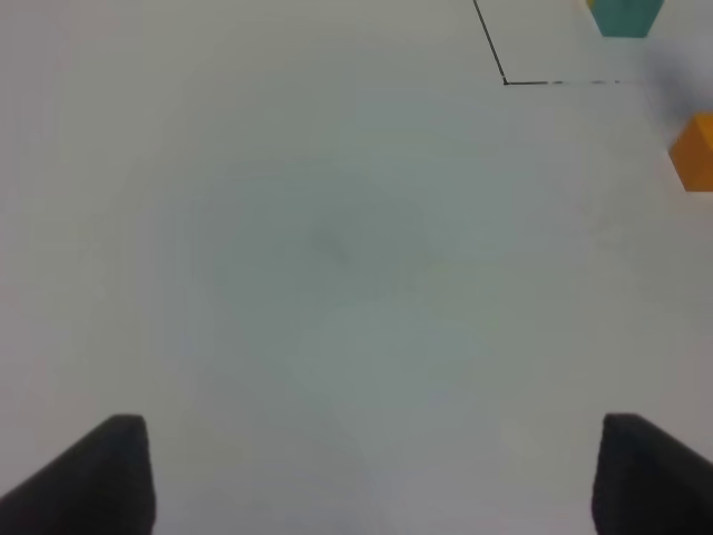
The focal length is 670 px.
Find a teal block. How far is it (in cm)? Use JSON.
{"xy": [619, 17], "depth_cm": 57.1}
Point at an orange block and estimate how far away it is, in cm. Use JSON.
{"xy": [692, 153], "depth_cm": 48.4}
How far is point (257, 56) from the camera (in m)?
0.530
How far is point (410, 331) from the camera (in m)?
0.401
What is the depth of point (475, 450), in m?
0.363
